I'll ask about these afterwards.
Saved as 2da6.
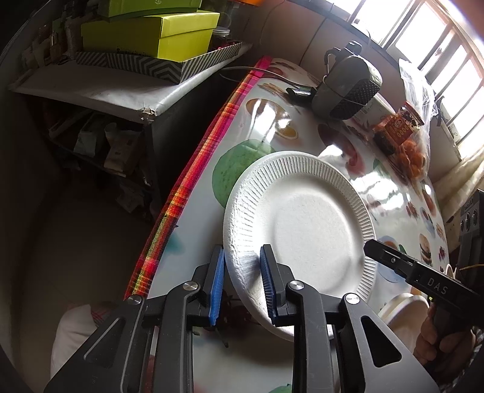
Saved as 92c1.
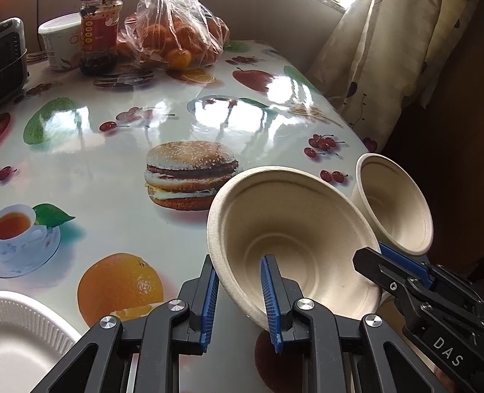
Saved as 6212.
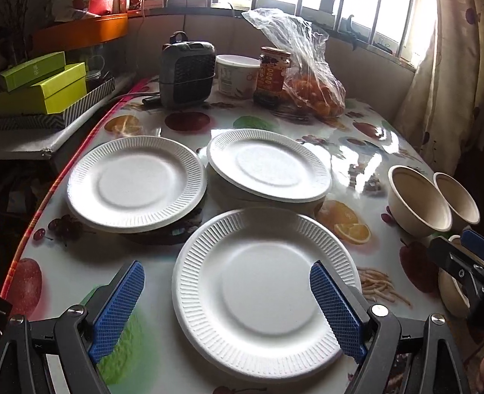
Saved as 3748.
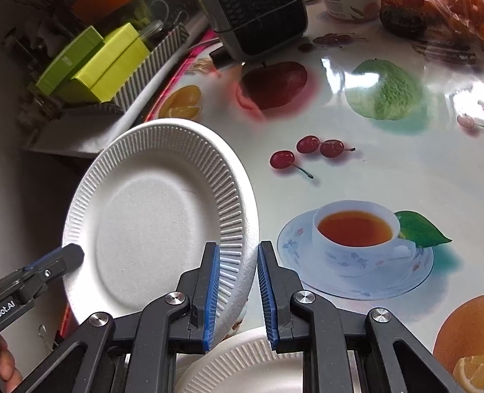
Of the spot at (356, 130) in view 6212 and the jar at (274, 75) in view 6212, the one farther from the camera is the spot at (356, 130) in view 6212.
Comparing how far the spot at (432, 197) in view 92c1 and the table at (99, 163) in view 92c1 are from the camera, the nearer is the table at (99, 163) in view 92c1.
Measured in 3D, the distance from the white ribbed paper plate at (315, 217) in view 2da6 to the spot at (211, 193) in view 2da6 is 9.6 centimetres.
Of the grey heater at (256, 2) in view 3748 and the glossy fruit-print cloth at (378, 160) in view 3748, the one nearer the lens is the glossy fruit-print cloth.
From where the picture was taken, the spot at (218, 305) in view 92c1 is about 14.6 centimetres away.
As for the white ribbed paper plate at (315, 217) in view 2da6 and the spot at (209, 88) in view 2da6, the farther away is the spot at (209, 88) in view 2da6.
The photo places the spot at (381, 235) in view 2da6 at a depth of 19.5 centimetres.
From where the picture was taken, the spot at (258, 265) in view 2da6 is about 12.1 centimetres away.
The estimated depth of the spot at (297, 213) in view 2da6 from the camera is 15.8 centimetres.
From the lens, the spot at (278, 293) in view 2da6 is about 7.4 centimetres away.
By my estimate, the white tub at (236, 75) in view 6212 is 46.7 centimetres from the camera.
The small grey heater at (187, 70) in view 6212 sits 36.9 centimetres from the camera.
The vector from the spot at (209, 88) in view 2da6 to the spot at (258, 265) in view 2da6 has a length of 36.4 centimetres.
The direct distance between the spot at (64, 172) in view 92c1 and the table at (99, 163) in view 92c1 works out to 3.7 centimetres.
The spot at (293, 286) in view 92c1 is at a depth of 9.4 centimetres.
